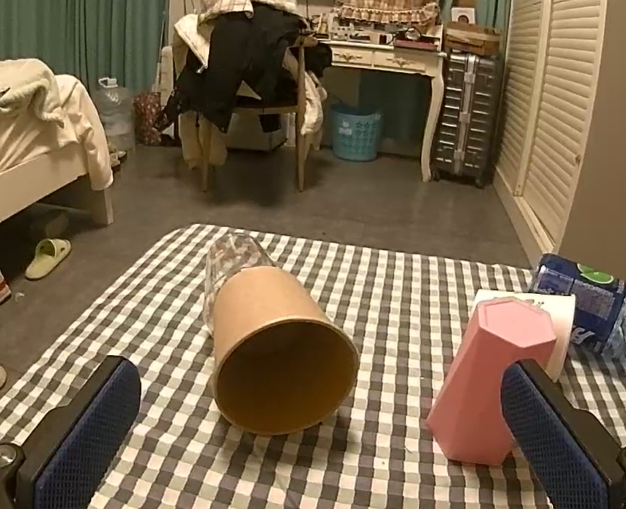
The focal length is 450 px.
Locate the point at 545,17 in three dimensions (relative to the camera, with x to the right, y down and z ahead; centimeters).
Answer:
(101.6, -102.5, 156.5)

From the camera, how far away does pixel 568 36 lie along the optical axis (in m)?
1.362

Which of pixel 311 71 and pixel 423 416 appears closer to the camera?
pixel 423 416

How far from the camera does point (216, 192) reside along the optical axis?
205.0cm

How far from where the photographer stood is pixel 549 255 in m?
0.375

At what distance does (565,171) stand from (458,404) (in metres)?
1.446

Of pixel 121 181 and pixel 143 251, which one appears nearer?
pixel 143 251

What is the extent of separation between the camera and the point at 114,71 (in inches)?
119.25

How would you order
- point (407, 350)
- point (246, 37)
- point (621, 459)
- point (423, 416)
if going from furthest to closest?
point (246, 37) → point (407, 350) → point (423, 416) → point (621, 459)

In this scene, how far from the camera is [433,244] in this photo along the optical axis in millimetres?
1709

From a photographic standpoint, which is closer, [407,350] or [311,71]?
[407,350]

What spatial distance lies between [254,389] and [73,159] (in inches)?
55.21

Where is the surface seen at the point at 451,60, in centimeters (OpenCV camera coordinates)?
(71.7, -100.0, 208.9)

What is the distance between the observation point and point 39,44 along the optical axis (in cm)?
264.6

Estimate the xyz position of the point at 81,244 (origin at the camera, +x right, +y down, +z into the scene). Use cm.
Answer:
(-85.8, -2.9, 151.1)

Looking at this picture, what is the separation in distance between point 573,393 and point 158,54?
3.318m

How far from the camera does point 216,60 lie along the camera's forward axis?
1.545 m

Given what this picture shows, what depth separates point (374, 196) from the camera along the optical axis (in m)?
2.116

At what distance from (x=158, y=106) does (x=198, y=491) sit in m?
2.875

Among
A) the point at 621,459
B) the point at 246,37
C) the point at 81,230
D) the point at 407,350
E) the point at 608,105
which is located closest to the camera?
the point at 621,459

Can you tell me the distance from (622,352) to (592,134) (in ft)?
3.305

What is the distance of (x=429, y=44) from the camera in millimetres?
2066

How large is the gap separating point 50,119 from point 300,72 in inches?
41.99
